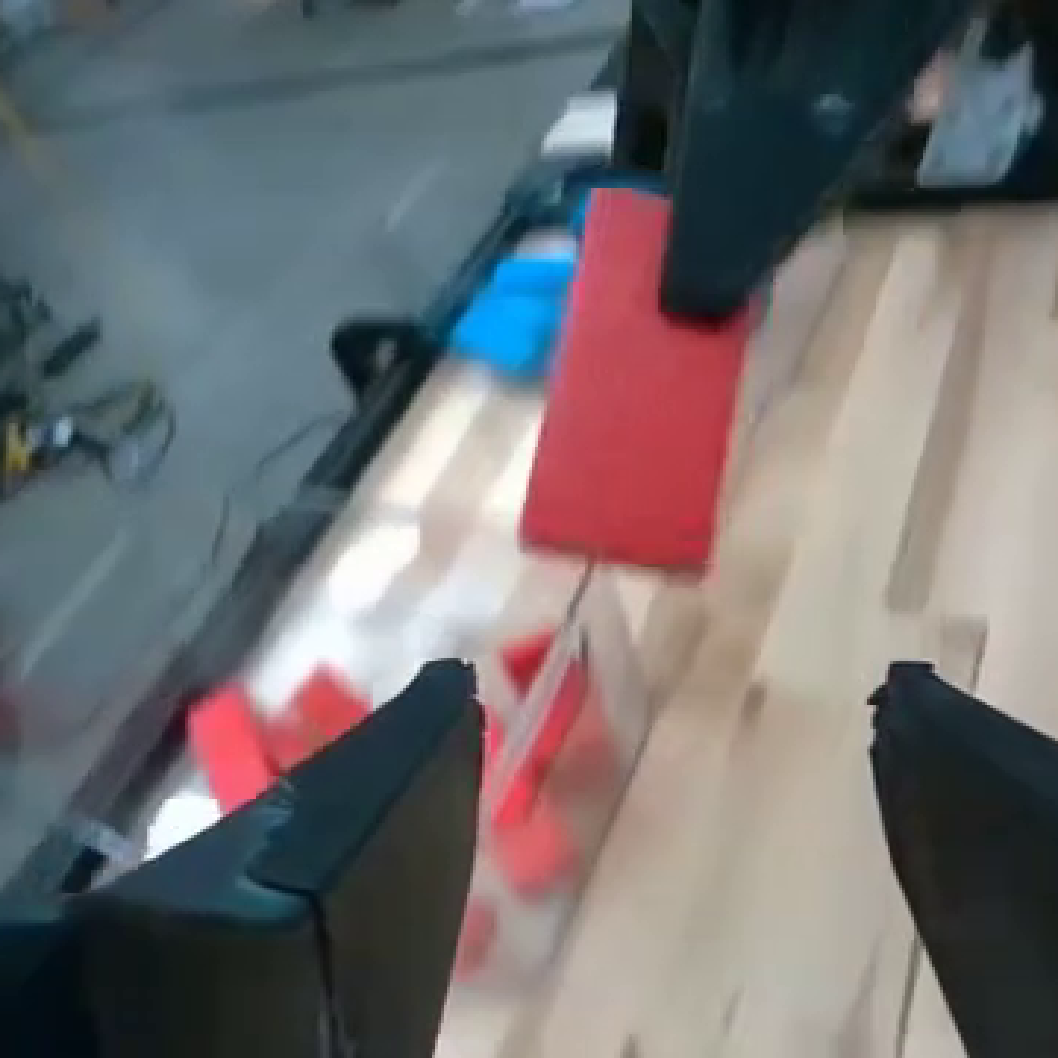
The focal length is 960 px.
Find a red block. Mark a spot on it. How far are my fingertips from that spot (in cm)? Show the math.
Where the fingertips would meet: at (681, 704), depth ~ 11.0 cm
Red block: at (648, 380), depth ~ 14.4 cm
Ahead = object depth - fingertip depth = 14.4 - 11.0 = 3.4 cm
Right of the fingertips ~ -0.2 cm
Down from the fingertips ~ -4.3 cm
Total distance = sqrt(ahead**2 + right**2 + down**2) = sqrt(3.4**2 + (-0.2)**2 + (-4.3)**2) = 5.5 cm
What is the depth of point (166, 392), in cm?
252.0
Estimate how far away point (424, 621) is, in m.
0.483
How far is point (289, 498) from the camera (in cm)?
55.3
